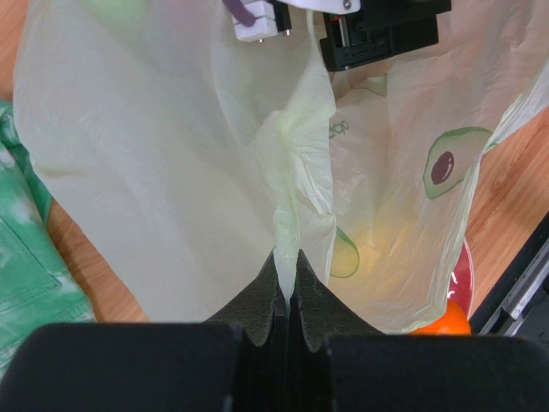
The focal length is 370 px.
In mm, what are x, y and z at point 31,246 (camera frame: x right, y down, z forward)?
(-194, 32, 301)

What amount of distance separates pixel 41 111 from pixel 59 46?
5.3 cm

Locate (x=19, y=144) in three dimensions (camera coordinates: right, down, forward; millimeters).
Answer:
(-206, -49, 306)

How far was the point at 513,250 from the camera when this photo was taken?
41.3 centimetres

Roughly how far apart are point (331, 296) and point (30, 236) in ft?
0.961

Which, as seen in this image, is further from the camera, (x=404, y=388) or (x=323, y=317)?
(x=323, y=317)

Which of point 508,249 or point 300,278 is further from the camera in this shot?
point 508,249

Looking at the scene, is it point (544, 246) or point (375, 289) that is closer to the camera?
point (375, 289)

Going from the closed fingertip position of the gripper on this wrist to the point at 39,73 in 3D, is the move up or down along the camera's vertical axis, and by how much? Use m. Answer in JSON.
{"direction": "up", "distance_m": 0.124}

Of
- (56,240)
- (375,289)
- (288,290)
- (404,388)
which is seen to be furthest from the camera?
(56,240)

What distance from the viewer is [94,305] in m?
0.335

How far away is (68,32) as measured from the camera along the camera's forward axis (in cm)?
29.8

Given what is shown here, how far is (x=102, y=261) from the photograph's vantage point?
33.6 cm

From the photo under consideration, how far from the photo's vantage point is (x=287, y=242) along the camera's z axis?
0.128 metres

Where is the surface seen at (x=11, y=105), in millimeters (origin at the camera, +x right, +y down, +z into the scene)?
(-204, -78, 296)

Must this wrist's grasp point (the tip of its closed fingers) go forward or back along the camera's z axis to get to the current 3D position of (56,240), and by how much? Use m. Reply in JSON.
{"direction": "forward", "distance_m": 0.179}

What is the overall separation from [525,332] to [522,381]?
494 mm

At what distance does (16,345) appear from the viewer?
30.1cm

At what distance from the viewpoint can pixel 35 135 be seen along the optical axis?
298 mm

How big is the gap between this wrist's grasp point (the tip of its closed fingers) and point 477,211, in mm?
336

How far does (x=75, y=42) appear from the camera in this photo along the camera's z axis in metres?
0.299

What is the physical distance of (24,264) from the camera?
0.990 feet

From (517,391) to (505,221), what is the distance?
45.2cm

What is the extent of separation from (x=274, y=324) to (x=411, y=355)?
1.79 inches

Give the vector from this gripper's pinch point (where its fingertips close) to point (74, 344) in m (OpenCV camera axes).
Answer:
(-0.023, -0.008, -0.116)

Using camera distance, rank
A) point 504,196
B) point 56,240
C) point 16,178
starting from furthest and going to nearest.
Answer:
point 504,196, point 56,240, point 16,178

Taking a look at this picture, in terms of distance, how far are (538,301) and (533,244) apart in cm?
6.8
